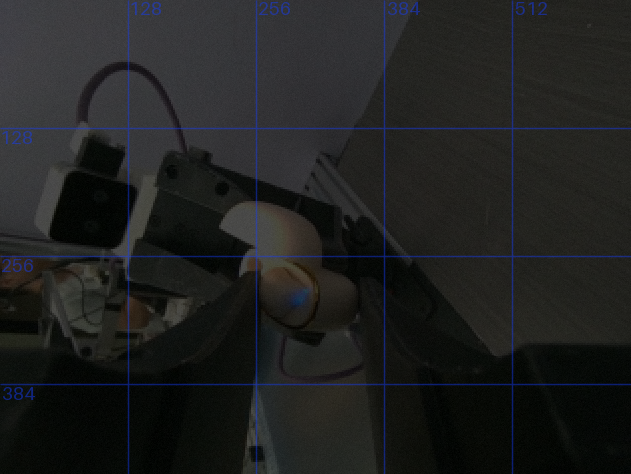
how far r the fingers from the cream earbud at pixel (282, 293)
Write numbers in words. two centimetres
